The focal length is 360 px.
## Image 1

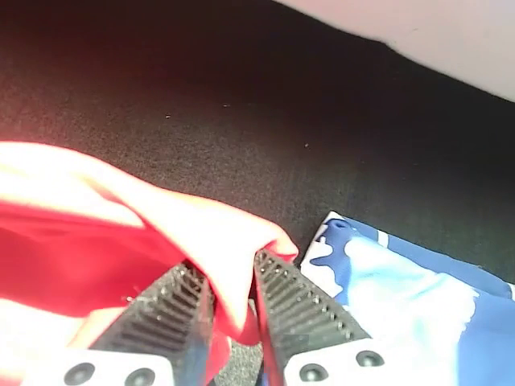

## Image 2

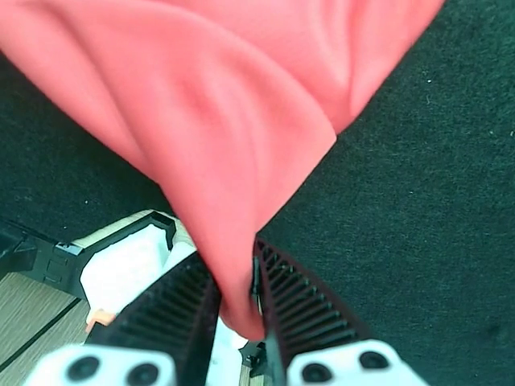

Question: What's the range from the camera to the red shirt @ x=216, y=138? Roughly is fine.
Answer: About 5 inches

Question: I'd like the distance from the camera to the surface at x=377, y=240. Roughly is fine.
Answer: About 8 inches

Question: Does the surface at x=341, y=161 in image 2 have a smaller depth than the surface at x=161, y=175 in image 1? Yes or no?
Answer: Yes

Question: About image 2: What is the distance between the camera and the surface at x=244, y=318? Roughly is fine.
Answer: About 5 inches

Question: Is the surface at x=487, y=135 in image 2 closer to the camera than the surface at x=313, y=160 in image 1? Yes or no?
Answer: Yes

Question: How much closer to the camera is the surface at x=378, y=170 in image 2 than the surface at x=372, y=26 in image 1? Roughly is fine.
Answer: 4 inches

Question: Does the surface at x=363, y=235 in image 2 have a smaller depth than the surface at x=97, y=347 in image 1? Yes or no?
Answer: No

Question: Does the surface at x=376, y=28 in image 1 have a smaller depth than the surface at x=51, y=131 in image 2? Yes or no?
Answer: No

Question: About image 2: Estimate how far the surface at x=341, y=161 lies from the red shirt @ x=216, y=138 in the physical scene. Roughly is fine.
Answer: About 3 inches

